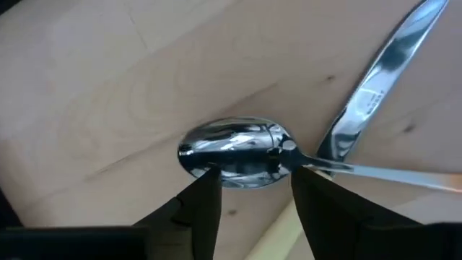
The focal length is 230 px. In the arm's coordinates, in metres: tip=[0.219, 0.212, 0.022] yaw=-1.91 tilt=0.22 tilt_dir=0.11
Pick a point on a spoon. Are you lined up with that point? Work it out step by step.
Spoon: at (234, 151)
Spot straight below the gripper: (254, 170)
Error right in the image ≈ -0.010 m
Error up in the image ≈ 0.009 m
Image right, in the arm's axes = (cos(yaw), sin(yaw)) = (cos(-1.91), sin(-1.91)) = (-0.333, -0.943)
Image up, in the arm's axes = (-sin(yaw), cos(yaw)) = (0.943, -0.333)
Move = error right × image right + error up × image up = -0.010 × (-0.333, -0.943) + 0.009 × (0.943, -0.333) = (0.012, 0.006) m
Goal = tip + move = (0.219, 0.212) + (0.012, 0.006) = (0.231, 0.218) m
Length of the move = √(0.012² + 0.006²) = 0.013 m
Lined up (within 0.02 m)? 0.013 < 0.02, so yes
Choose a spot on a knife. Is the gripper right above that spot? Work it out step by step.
Knife: at (375, 94)
Spot straight below the gripper: (254, 170)
Error right in the image ≈ 0.065 m
Error up in the image ≈ 0.036 m
Image right, in the arm's axes = (cos(yaw), sin(yaw)) = (cos(-1.91), sin(-1.91)) = (-0.333, -0.943)
Image up, in the arm's axes = (-sin(yaw), cos(yaw)) = (0.943, -0.333)
Move = error right × image right + error up × image up = 0.065 × (-0.333, -0.943) + 0.036 × (0.943, -0.333) = (0.012, -0.073) m
Goal = tip + move = (0.219, 0.212) + (0.012, -0.073) = (0.231, 0.139) m
Length of the move = √(0.012² + (-0.073)²) = 0.074 m
Lined up (within 0.02 m)? 0.074 ≥ 0.02, so no
